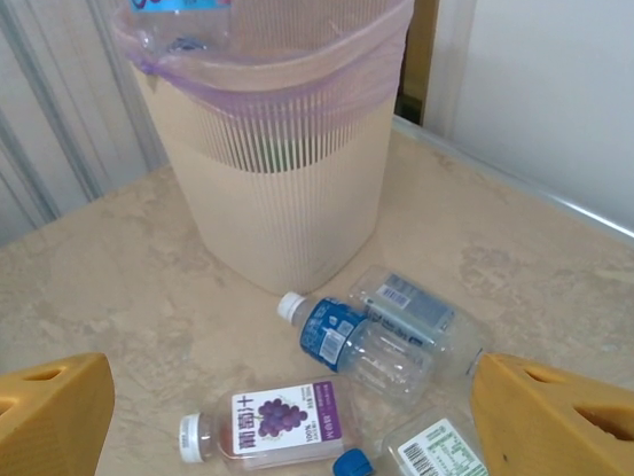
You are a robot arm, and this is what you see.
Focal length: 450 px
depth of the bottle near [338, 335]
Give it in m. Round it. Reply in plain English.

The bottle near [338, 335] is at a depth of 0.43 m.

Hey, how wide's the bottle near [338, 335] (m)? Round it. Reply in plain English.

Width-wise, the bottle near [338, 335] comes in at 0.06 m.

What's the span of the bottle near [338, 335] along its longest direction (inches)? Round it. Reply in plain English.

The longest visible dimension of the bottle near [338, 335] is 6 in.

